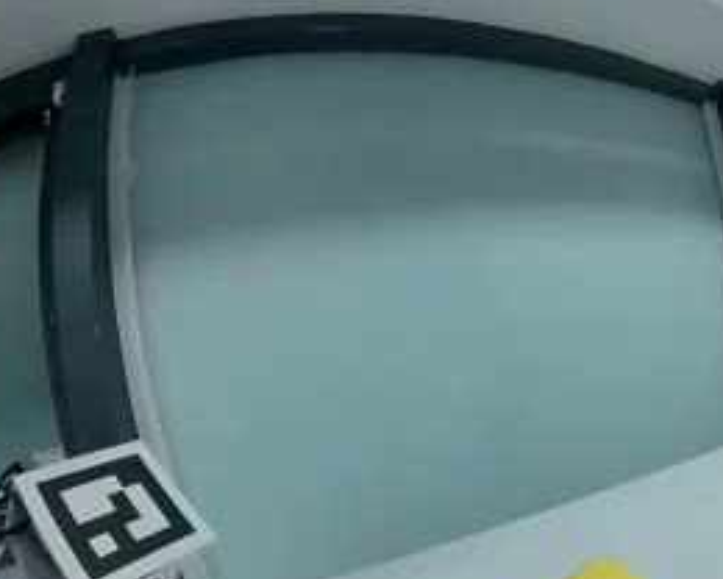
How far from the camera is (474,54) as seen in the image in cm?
103.1

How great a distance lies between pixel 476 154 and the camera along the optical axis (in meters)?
0.98

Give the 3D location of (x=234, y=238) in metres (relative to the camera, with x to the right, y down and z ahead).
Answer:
(-0.240, -0.101, 0.889)

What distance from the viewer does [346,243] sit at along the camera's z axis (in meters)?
0.90

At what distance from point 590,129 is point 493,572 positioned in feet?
3.61

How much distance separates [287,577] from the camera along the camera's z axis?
735 mm

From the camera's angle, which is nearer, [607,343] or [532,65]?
[607,343]

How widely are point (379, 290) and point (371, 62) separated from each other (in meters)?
0.53

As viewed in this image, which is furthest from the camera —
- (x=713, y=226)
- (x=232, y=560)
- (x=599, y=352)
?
(x=713, y=226)

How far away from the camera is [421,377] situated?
0.84 m

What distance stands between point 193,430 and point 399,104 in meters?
0.78

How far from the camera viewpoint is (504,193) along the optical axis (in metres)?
0.96

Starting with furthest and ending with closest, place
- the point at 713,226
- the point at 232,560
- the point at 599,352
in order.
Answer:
the point at 713,226, the point at 599,352, the point at 232,560

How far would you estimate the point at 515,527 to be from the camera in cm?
41.1

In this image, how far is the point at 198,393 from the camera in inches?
32.12

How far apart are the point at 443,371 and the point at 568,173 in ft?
1.92

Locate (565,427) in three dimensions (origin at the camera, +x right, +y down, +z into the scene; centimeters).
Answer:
(44.2, 29.3, 82.9)

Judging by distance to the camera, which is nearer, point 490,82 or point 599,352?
point 599,352

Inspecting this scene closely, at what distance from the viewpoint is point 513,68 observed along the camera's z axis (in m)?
1.05

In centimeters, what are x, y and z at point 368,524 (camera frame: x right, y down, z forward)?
(-1.3, 44.6, 76.4)

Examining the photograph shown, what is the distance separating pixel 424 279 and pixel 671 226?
726mm

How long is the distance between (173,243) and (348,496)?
0.58 metres
